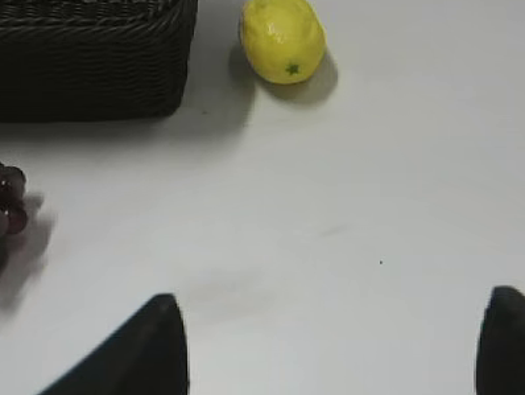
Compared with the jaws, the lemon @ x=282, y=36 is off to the left.
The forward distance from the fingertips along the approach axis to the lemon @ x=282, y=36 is 15.1in.
